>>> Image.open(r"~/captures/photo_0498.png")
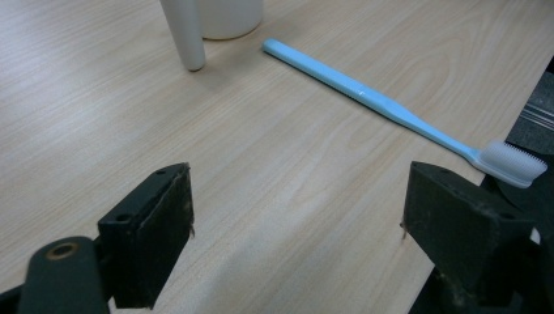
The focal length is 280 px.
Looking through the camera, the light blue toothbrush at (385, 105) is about 17.6 cm away.
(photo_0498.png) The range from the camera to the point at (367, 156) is 16.1 cm.
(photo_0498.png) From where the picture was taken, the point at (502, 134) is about 17.2 cm away.
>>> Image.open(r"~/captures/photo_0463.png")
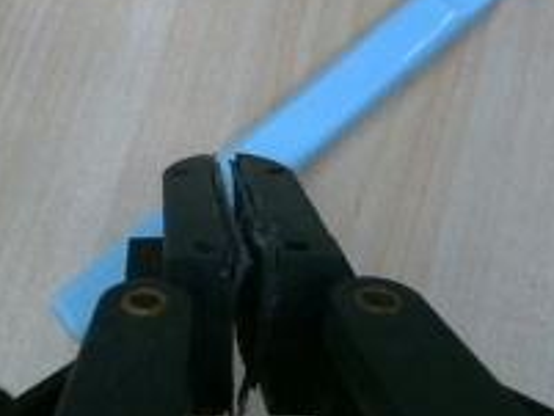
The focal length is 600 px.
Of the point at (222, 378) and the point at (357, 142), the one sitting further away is the point at (357, 142).
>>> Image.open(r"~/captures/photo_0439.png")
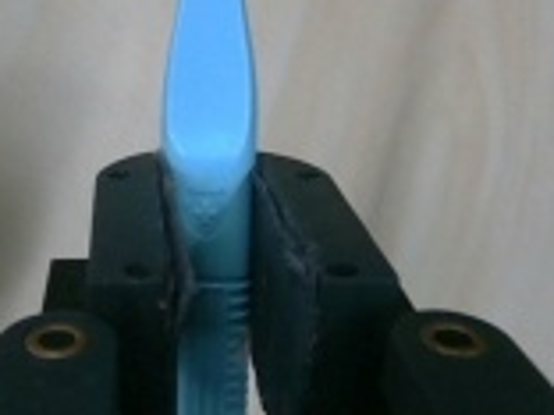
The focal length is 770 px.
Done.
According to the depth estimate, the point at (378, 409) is 7.9 cm from the camera.
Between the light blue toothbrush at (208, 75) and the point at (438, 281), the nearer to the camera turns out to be the light blue toothbrush at (208, 75).
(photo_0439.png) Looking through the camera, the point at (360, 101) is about 23.1 cm away.
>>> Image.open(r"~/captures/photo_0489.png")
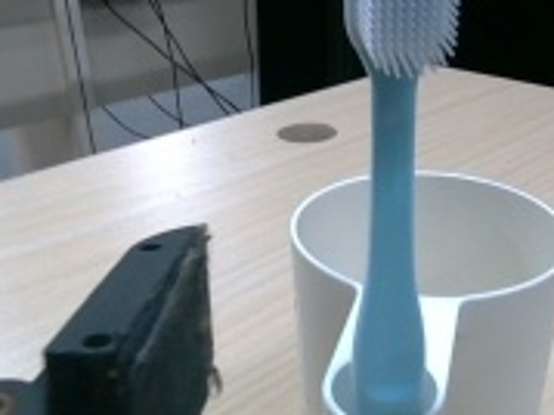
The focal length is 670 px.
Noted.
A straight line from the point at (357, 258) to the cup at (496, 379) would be 6.3 cm long.
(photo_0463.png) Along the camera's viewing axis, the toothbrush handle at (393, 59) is 13.0 cm out.
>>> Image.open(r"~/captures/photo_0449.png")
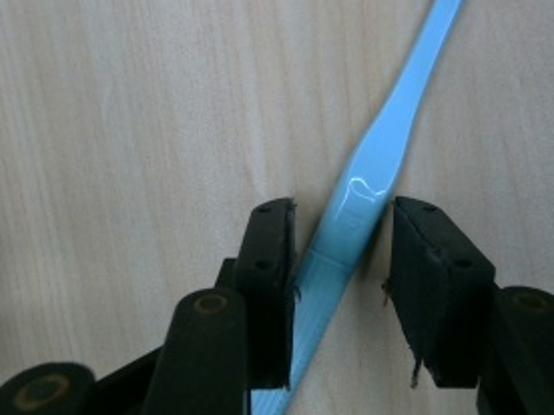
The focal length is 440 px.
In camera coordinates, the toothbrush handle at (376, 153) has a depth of 10.6 cm.
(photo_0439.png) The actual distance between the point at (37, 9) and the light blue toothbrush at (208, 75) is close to 16.4 cm.
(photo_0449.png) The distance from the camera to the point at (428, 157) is 10.6 cm.
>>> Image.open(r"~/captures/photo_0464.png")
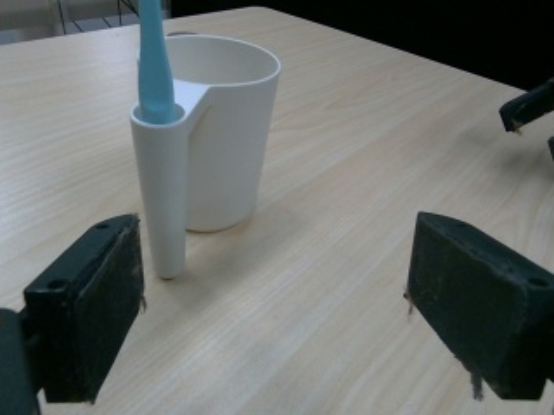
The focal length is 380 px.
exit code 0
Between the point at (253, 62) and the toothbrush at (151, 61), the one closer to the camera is the toothbrush at (151, 61).
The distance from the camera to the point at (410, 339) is 19.7 cm.
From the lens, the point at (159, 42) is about 11.9 cm away.
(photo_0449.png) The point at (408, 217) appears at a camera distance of 8.5 cm.
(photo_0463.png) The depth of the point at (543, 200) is 13.0 cm.
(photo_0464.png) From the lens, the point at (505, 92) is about 50.3 cm away.
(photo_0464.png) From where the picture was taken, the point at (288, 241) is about 23.8 cm away.
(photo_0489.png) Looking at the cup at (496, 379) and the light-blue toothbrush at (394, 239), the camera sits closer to the light-blue toothbrush.
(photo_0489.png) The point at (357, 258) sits 20.8 cm from the camera.
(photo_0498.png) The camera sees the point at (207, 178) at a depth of 15.1 cm.
